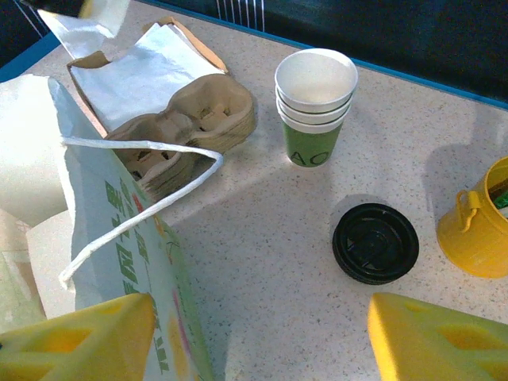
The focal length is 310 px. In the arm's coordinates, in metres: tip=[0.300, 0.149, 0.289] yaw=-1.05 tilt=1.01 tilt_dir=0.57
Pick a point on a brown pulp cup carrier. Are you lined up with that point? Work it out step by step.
Brown pulp cup carrier: at (209, 115)
Going straight down, the gripper lands at: (278, 361)
Gap right in the picture: about -0.088 m
Gap up in the picture: about 0.321 m
Picture right, in the arm's axes = (cos(yaw), sin(yaw)) = (cos(-1.05), sin(-1.05)) = (0.498, -0.867)
Picture up, in the arm's axes = (-sin(yaw), cos(yaw)) = (0.867, 0.498)
Move = gap right * picture right + gap up * picture up = -0.088 * (0.498, -0.867) + 0.321 * (0.867, 0.498) = (0.234, 0.236) m
New position = tip + move = (0.300, 0.149) + (0.234, 0.236) = (0.534, 0.385) m
Length of the move = sqrt(0.234^2 + 0.236^2) = 0.332 m
Lined up (within 0.02 m)? 0.332 >= 0.02, so no
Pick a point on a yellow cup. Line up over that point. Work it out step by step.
Yellow cup: at (473, 229)
Going straight down, the gripper lands at: (278, 361)
Gap right in the picture: about 0.202 m
Gap up in the picture: about 0.110 m
Picture right, in the arm's axes = (cos(yaw), sin(yaw)) = (cos(-1.05), sin(-1.05)) = (0.498, -0.867)
Picture up, in the arm's axes = (-sin(yaw), cos(yaw)) = (0.867, 0.498)
Move = gap right * picture right + gap up * picture up = 0.202 * (0.498, -0.867) + 0.110 * (0.867, 0.498) = (0.196, -0.120) m
New position = tip + move = (0.300, 0.149) + (0.196, -0.120) = (0.496, 0.029) m
Length of the move = sqrt(0.196^2 + (-0.120)^2) = 0.230 m
Lined up already (within 0.02 m)? 0.230 >= 0.02, so no
